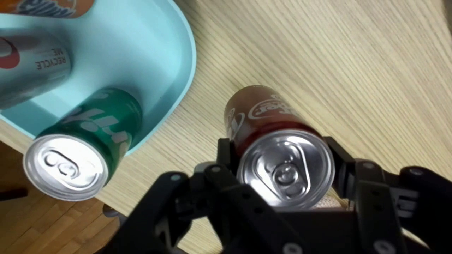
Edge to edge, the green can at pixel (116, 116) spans 5.3 cm.
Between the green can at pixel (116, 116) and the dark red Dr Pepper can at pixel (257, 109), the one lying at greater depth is the green can.
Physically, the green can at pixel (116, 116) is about 11.7 cm in length.
